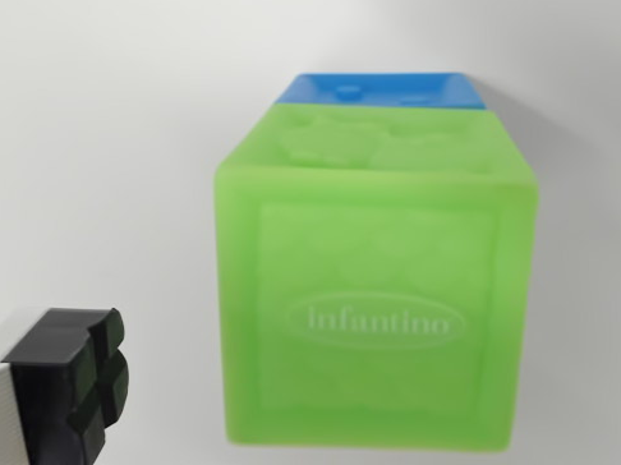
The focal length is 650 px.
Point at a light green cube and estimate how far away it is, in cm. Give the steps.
Location: (377, 225)
Opposite edges: (220, 272), (526, 281)
Size in the image = √((526 - 220)² + (281 - 272)²) = 306 px
Actual size ≈ 5.2 cm
Depth = focal length × actual size / size in the image = 650 × 5.2 / 306 = 11.0 cm
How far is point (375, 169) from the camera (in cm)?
11.0
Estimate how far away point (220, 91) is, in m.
0.21
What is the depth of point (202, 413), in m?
0.25
